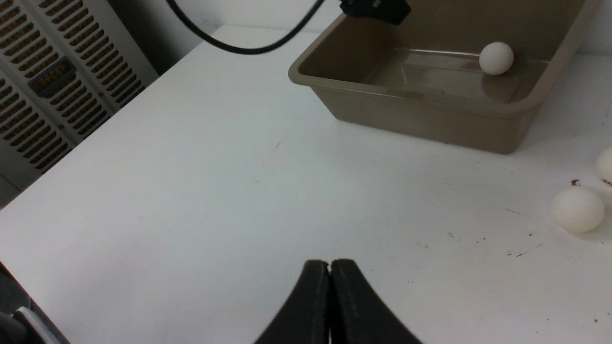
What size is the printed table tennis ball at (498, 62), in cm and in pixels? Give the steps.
Actual span ~ 3.8 cm
Opposite edges: (489, 44), (503, 72)
Span in pixels = sqrt((503 - 489)**2 + (72 - 44)**2) = 31 px
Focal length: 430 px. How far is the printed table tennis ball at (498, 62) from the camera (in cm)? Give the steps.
Depth = focal length * actual span / span in pixels = 430 * 3.8 / 31 = 52.7 cm
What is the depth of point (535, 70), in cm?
53.0
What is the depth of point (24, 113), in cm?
92.5
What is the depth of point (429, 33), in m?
0.609
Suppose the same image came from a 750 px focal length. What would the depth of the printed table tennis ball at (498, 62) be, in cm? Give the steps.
Depth = focal length * actual span / span in pixels = 750 * 3.8 / 31 = 91.9 cm
